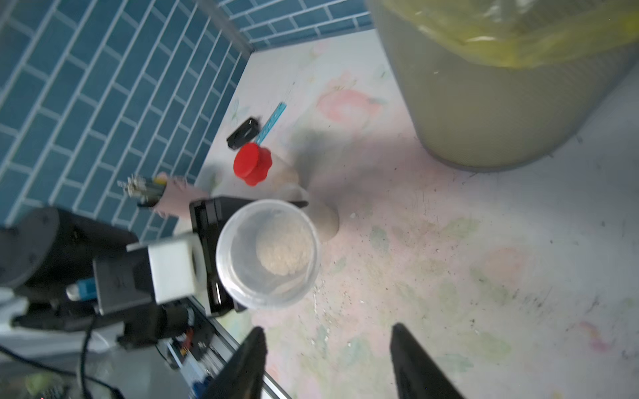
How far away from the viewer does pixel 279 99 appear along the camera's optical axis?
0.62 meters

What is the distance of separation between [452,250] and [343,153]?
25.5 centimetres

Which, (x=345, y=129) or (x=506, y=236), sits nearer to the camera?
(x=506, y=236)

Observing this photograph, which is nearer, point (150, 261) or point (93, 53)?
point (150, 261)

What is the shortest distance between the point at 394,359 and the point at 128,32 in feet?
2.79

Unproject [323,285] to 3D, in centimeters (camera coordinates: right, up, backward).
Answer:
(0.2, -13.1, -40.0)

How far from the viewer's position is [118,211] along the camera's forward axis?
25.11 inches

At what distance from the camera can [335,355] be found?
14.04 inches

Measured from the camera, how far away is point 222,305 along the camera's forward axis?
0.21 m

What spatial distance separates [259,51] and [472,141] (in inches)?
29.94

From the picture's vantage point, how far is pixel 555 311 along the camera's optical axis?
0.830 feet

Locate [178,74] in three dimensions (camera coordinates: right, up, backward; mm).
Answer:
(-430, 369, -670)

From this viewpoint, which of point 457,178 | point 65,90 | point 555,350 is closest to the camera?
point 555,350

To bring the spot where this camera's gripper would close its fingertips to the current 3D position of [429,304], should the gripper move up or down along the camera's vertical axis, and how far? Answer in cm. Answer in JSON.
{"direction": "down", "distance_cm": 7.6}

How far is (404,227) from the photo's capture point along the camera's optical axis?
0.36 metres

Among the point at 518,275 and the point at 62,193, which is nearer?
the point at 518,275

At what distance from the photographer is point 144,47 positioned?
598 mm

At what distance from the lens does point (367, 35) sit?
20.64 inches

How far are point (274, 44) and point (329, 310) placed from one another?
0.78 metres

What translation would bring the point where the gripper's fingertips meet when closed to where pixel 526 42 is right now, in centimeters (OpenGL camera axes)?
(12.4, 14.5, -4.2)

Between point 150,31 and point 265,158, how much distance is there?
54.5 cm

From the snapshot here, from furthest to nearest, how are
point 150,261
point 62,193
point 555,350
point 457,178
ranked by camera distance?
point 62,193 → point 457,178 → point 555,350 → point 150,261

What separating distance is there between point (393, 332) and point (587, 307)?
0.30 metres

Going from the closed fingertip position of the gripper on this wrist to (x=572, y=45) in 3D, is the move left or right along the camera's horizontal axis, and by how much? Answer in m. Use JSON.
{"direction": "right", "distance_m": 0.147}

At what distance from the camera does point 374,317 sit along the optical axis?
1.129ft

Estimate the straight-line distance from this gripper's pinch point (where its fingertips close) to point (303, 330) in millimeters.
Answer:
338

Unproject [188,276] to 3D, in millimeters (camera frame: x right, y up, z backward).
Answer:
(-76, -37, -128)
